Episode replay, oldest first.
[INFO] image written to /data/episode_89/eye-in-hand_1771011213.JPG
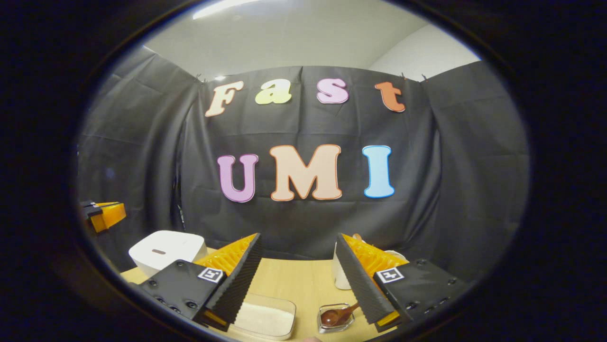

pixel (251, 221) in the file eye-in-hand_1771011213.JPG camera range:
81.5 centimeters
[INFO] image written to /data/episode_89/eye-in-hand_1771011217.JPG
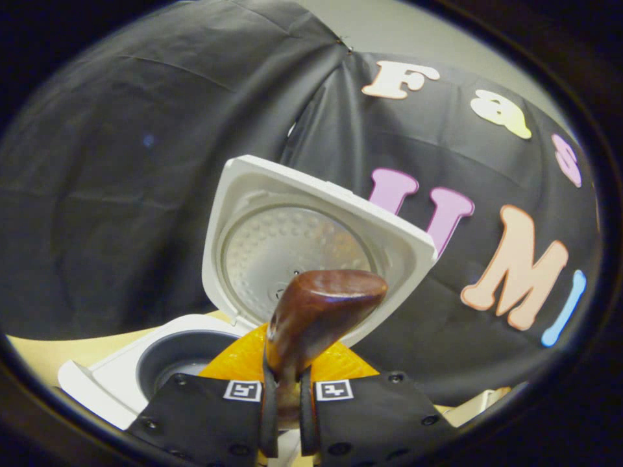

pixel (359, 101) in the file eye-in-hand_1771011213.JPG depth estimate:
85.2 centimeters
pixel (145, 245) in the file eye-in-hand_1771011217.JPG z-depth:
49.2 centimeters
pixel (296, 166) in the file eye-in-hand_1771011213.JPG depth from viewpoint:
81.9 centimeters
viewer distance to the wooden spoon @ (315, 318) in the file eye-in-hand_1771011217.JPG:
6.0 centimeters
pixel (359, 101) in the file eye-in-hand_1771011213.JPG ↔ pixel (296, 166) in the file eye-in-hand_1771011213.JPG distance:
64.6 centimeters
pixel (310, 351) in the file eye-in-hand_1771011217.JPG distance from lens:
7.0 centimeters
